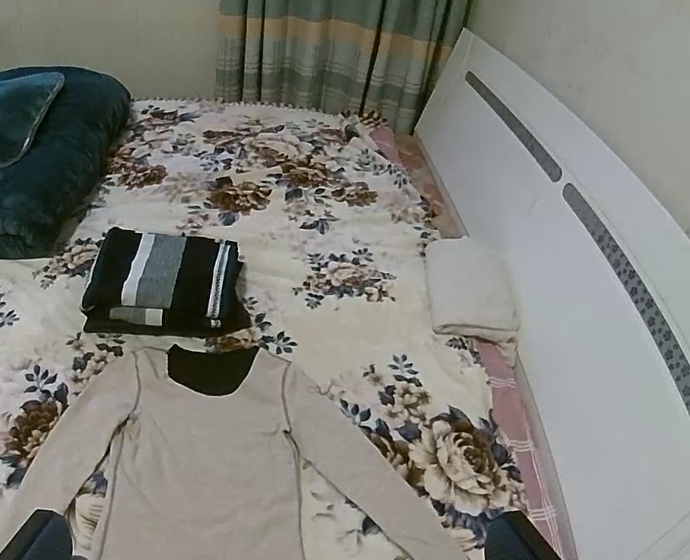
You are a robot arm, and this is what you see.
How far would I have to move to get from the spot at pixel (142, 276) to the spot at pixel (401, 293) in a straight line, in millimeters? 550 mm
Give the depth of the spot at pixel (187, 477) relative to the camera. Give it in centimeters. 69.6 cm
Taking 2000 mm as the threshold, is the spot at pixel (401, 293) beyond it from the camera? No
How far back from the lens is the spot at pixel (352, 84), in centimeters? 180.6 cm
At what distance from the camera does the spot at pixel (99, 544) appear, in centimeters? 58.3 cm
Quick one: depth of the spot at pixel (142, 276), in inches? 37.8 in
